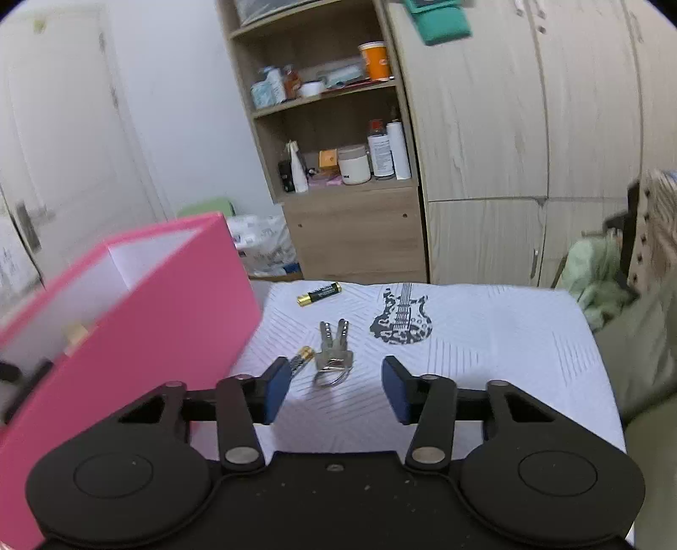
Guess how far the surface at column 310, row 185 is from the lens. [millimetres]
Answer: 1047
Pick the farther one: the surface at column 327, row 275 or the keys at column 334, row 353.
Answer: surface at column 327, row 275
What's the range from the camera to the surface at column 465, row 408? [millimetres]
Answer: 85
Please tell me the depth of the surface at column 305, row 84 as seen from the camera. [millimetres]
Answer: 838
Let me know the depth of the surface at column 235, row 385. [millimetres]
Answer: 90
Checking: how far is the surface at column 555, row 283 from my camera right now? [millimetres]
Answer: 863
